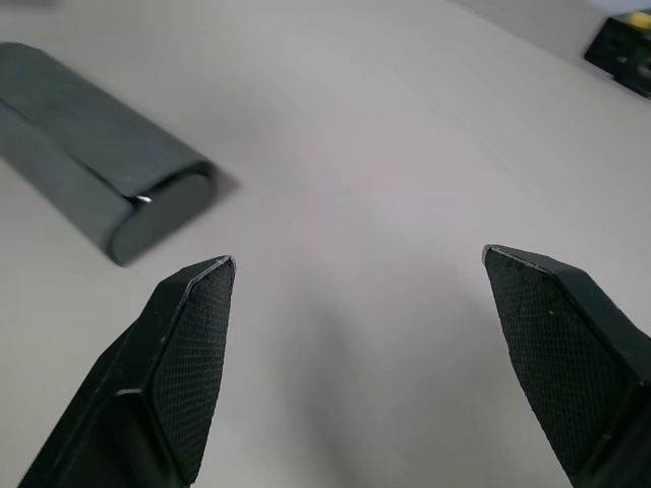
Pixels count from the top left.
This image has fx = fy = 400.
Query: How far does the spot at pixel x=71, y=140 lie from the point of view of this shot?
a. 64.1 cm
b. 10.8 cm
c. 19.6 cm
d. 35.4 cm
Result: c
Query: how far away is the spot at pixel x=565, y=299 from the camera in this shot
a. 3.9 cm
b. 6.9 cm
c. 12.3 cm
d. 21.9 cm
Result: b
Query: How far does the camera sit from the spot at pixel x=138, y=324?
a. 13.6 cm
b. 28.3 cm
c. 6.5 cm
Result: c
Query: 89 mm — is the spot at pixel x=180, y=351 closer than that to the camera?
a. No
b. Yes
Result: b
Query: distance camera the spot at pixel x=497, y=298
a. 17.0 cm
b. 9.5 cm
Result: b
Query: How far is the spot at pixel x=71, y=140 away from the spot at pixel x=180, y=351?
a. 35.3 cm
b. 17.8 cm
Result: b
